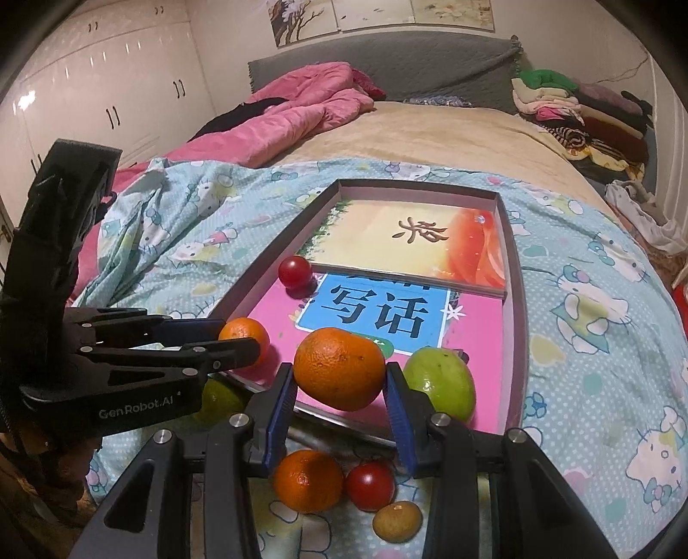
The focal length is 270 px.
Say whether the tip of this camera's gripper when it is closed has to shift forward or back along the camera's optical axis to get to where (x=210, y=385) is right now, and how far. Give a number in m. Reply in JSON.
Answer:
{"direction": "forward", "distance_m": 0.031}

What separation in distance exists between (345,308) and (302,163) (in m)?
0.36

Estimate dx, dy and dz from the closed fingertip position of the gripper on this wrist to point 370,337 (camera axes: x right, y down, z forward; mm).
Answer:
(21, -10, 62)

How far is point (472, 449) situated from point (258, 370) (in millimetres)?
160

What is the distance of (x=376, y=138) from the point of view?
2.006ft

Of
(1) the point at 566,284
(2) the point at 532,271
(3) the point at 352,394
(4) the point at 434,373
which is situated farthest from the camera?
(2) the point at 532,271

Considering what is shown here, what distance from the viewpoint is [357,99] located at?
101.9cm

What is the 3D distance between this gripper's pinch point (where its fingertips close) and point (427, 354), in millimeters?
47

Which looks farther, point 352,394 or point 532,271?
point 532,271

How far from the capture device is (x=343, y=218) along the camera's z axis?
30.1cm

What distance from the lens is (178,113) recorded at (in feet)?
5.41

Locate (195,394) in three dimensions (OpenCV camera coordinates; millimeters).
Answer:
(-61, 39, 92)

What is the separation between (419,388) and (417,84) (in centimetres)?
197.3

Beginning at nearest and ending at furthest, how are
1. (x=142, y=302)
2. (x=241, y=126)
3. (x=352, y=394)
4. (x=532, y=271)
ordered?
(x=352, y=394) → (x=532, y=271) → (x=142, y=302) → (x=241, y=126)

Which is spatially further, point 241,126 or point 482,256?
point 241,126

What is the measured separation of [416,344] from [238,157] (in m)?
0.55

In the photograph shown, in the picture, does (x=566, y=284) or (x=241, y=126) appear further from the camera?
(x=241, y=126)

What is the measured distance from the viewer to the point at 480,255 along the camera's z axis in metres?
0.22

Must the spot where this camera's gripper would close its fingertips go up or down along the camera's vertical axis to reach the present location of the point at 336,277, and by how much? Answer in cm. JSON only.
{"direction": "up", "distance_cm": 5.9}

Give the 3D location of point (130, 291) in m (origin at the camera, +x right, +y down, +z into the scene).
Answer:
(-0.312, -0.015, 0.300)

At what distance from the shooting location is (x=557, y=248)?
0.729 ft

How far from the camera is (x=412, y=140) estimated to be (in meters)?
0.57

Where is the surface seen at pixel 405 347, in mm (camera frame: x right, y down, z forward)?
(45, 32, 180)

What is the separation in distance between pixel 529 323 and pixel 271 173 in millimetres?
483

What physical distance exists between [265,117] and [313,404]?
0.88 metres

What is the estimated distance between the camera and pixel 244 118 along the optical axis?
1.08 m

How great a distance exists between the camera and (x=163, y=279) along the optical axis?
0.30m
